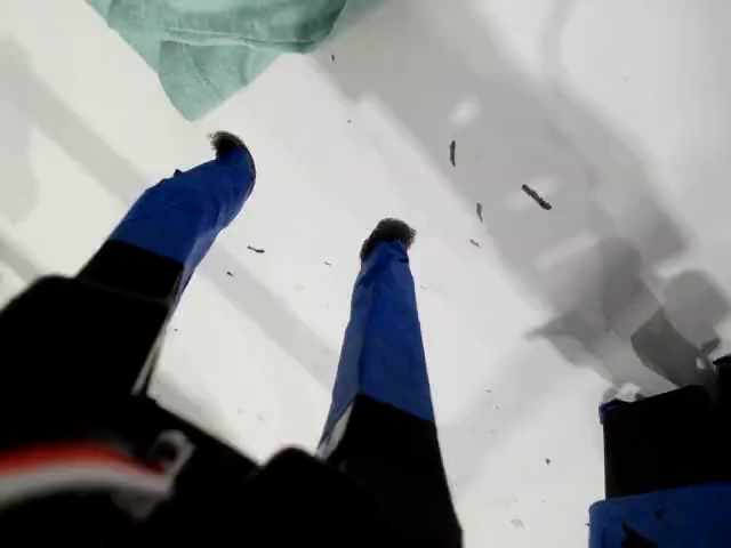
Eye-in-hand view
The extra depth of point 217,367 over point 286,196 is 0.11 m.
Between point 497,356 and point 286,196, the distance is 0.14 m.
The depth at point 308,395 is 0.37 m.
Measured from the camera, point 497,356 sits behind point 486,179 by 0.06 m.
A string stretched from point 428,198 to point 308,395 would measure 0.18 m.
The camera is separated from point 493,16 by 0.20 m.
A string stretched from point 217,367 to point 493,16 would measure 0.29 m.
The z-distance from the camera to point 428,198 is 0.25 m.
